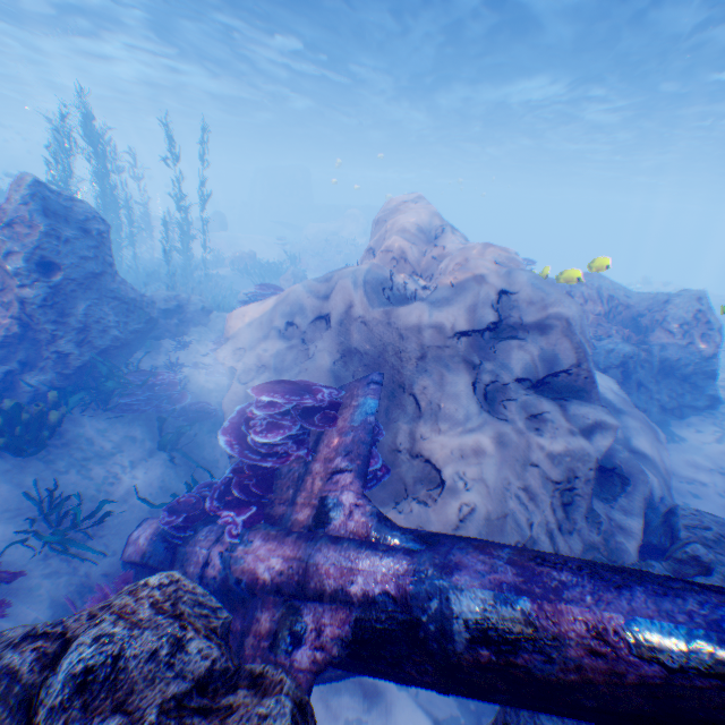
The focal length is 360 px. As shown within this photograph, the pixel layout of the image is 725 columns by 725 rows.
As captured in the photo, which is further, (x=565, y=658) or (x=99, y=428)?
(x=99, y=428)

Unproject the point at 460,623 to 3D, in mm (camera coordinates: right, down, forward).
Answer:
(638, 1699, 2359)

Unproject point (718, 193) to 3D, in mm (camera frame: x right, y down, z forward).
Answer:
(46100, -21914, 46906)

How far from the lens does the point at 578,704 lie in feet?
6.88

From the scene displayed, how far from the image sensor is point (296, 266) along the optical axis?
2522 cm

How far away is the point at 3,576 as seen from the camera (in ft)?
15.1

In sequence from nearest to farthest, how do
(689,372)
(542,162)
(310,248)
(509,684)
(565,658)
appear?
(565,658), (509,684), (689,372), (310,248), (542,162)

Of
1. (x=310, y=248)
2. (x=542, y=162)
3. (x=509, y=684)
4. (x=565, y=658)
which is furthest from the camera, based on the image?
(x=542, y=162)

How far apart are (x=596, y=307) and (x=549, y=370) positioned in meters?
6.49

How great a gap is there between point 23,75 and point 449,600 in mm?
44082

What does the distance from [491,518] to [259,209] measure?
52.8 meters

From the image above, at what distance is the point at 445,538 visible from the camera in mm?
2920

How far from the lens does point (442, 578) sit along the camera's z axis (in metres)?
2.54

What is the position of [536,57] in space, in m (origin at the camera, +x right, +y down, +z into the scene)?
(8.28, -14.54, 17.27)

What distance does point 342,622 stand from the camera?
2.80 metres

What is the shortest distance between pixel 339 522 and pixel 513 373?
361cm

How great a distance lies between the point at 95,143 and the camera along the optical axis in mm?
15383

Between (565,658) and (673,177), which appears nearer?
(565,658)

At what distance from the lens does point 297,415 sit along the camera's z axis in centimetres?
477

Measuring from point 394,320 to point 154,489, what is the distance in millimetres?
5607

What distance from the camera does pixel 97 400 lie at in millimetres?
7656

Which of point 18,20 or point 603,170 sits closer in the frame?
point 18,20

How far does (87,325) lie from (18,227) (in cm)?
210
